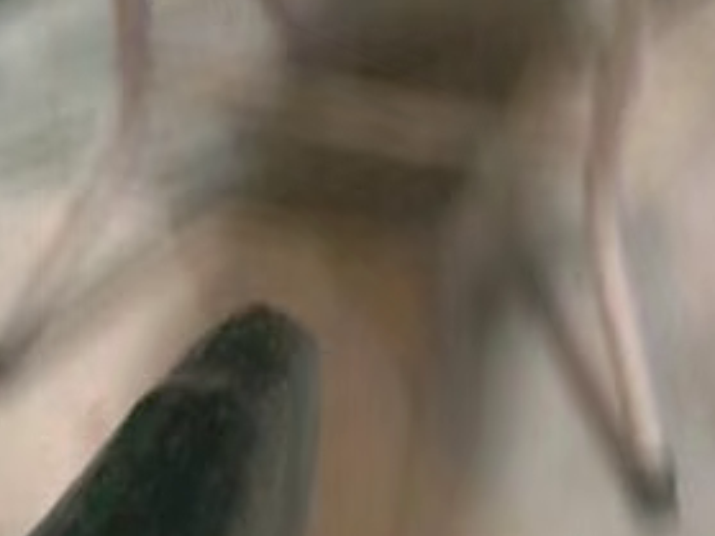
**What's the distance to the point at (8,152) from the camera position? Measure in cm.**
The point at (8,152) sits about 89.5 centimeters away.

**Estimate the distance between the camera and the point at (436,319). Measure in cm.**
The camera is 81.2 centimeters from the point at (436,319).

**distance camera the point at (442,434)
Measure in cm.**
About 77.1 centimeters.

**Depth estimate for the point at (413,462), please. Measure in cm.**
76.3 centimeters, roughly.

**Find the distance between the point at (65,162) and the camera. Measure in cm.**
88.8 centimeters.

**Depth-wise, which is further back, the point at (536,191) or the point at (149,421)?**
The point at (536,191) is the farther one.

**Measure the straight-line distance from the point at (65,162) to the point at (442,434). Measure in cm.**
That's roughly 38.9 centimeters.

